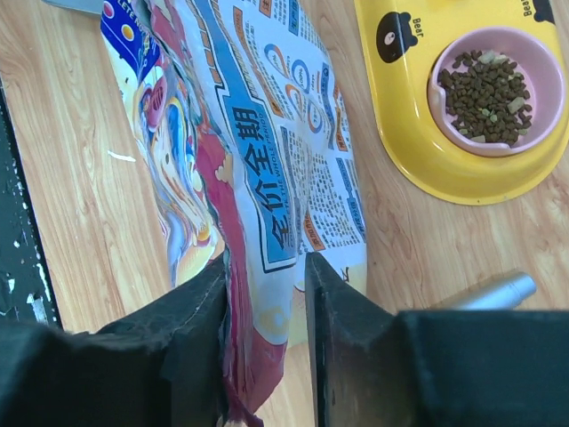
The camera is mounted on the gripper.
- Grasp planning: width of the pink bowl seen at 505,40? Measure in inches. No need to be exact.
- roughly 5 inches
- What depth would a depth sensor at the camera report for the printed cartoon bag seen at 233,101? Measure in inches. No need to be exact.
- roughly 6 inches
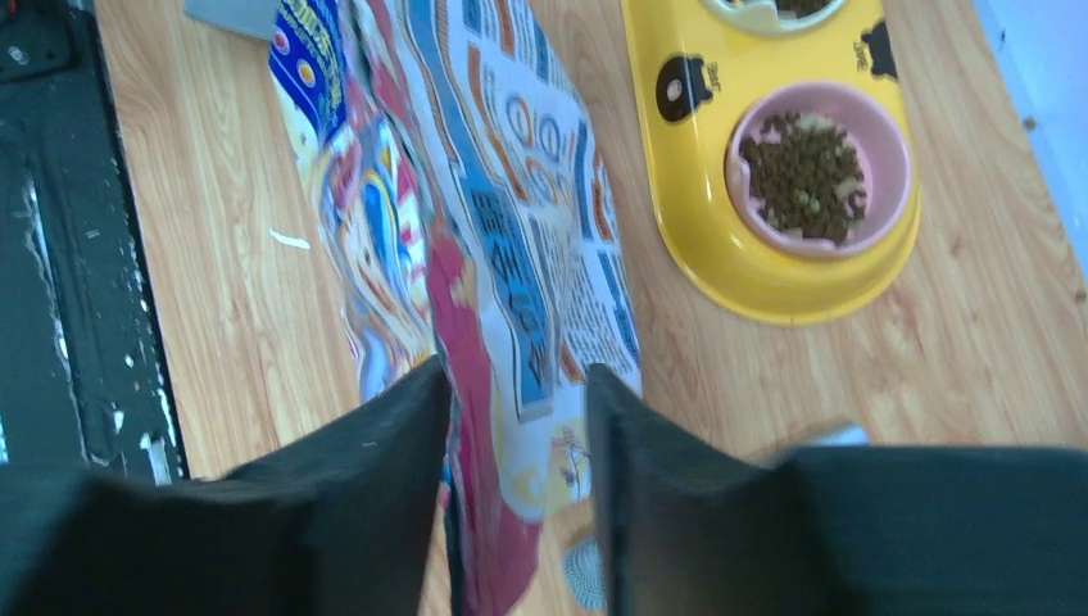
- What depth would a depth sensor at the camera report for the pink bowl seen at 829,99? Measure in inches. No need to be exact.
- roughly 16 inches
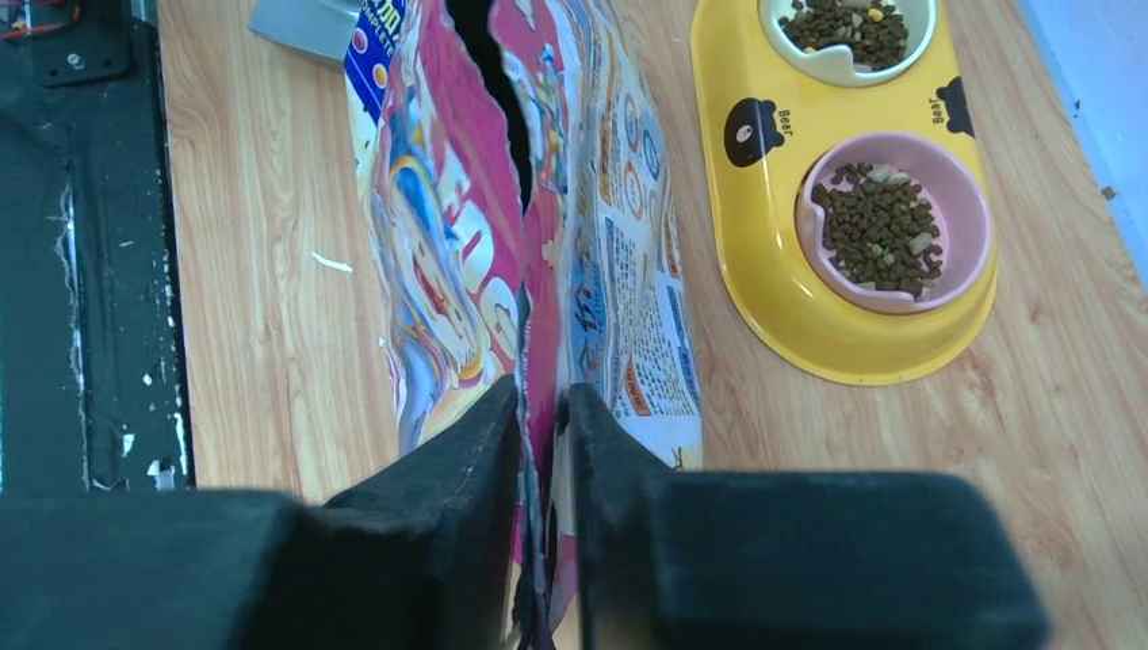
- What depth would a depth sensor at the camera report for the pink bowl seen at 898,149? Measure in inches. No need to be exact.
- roughly 16 inches
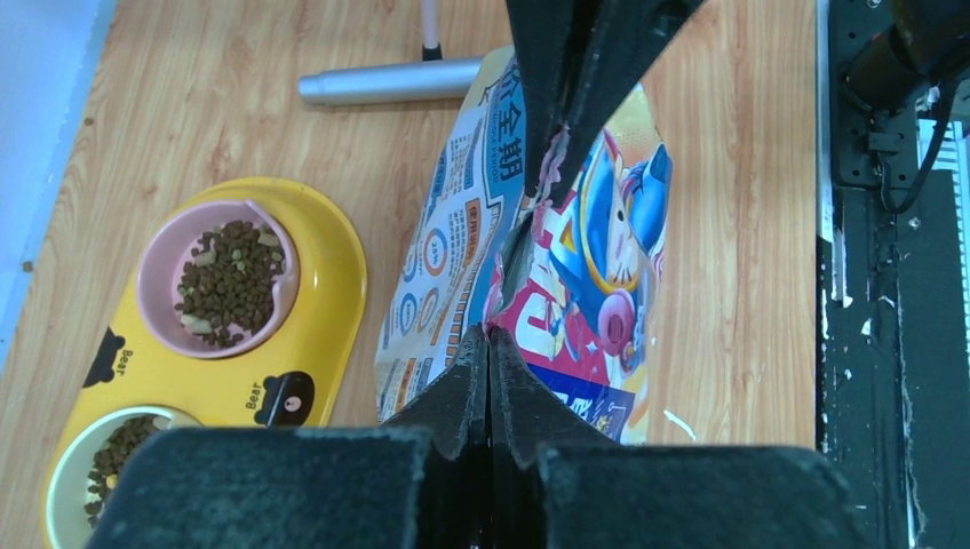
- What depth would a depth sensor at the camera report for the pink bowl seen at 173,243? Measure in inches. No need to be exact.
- roughly 16 inches
